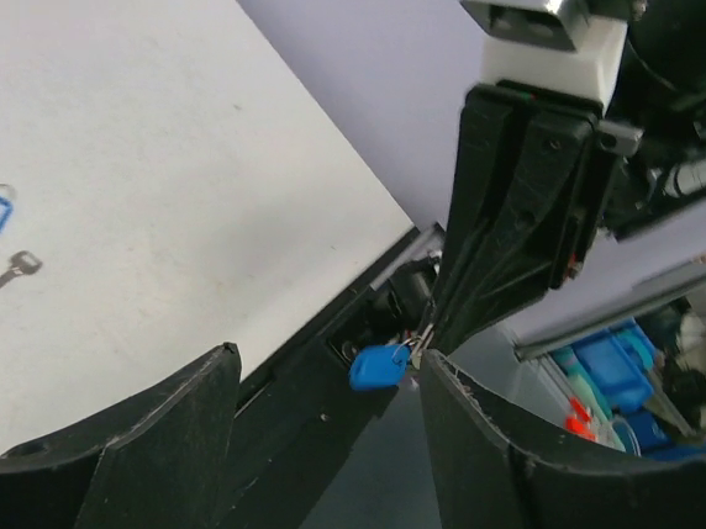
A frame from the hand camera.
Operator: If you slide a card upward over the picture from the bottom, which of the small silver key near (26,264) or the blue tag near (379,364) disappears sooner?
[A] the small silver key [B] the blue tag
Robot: [B]
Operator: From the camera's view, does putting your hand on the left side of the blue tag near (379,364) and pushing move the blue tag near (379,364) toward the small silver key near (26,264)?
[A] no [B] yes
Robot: [A]
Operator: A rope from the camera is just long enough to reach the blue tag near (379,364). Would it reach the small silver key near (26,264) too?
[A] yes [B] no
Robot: [B]
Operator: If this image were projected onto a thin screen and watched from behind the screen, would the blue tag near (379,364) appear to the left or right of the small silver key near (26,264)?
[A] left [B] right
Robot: [A]
